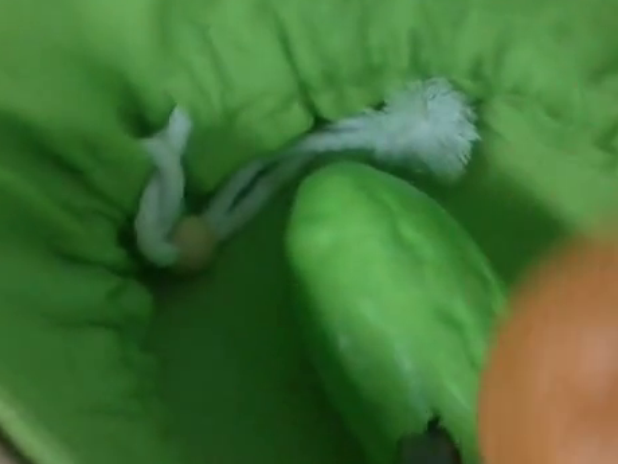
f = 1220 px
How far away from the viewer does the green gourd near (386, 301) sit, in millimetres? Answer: Approximately 277 millimetres
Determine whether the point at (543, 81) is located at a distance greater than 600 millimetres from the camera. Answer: No
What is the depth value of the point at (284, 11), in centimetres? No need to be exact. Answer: Approximately 29 centimetres
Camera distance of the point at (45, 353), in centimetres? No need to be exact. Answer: Approximately 26 centimetres
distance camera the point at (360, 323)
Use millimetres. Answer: Approximately 280 millimetres
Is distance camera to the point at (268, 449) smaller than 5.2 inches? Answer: No
